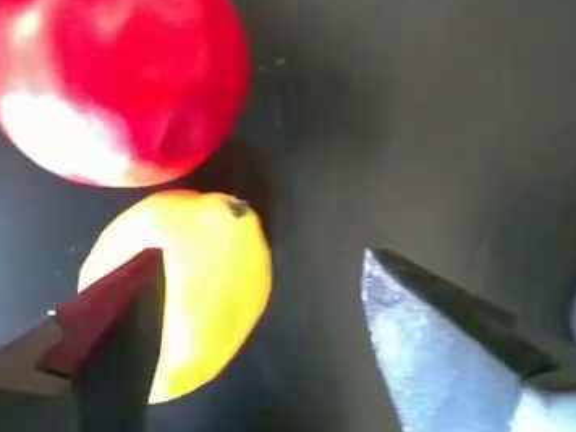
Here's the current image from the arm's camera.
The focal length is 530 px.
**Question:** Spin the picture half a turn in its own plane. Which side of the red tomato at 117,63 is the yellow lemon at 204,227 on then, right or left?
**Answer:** Left

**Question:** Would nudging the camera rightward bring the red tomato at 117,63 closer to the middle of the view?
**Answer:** No

